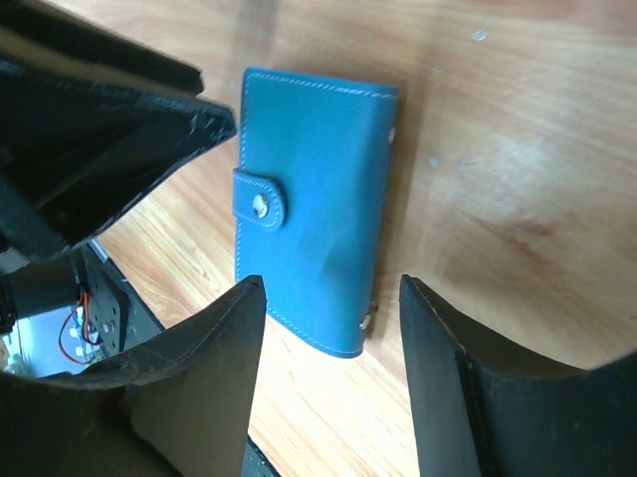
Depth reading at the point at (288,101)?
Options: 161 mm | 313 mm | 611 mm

161 mm

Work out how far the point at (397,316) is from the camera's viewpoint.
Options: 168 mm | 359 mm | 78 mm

168 mm

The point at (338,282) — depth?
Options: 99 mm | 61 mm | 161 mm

161 mm

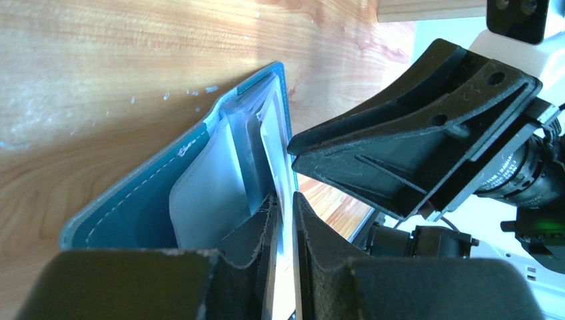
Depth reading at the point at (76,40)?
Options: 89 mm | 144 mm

89 mm

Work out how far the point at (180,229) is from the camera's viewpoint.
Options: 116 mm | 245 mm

116 mm

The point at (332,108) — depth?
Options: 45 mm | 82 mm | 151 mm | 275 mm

275 mm

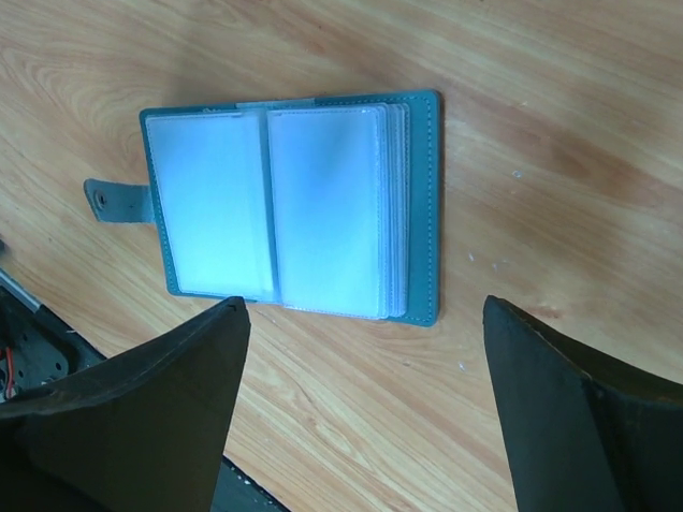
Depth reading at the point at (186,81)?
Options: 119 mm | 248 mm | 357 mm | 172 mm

248 mm

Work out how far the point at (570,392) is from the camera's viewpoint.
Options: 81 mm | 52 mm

81 mm

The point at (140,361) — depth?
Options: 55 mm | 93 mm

93 mm

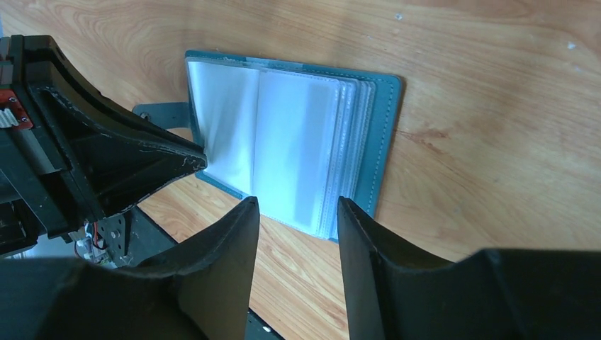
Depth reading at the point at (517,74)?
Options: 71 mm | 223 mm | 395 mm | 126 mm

126 mm

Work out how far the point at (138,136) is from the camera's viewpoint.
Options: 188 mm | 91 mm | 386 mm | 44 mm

188 mm

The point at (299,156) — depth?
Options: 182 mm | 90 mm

182 mm

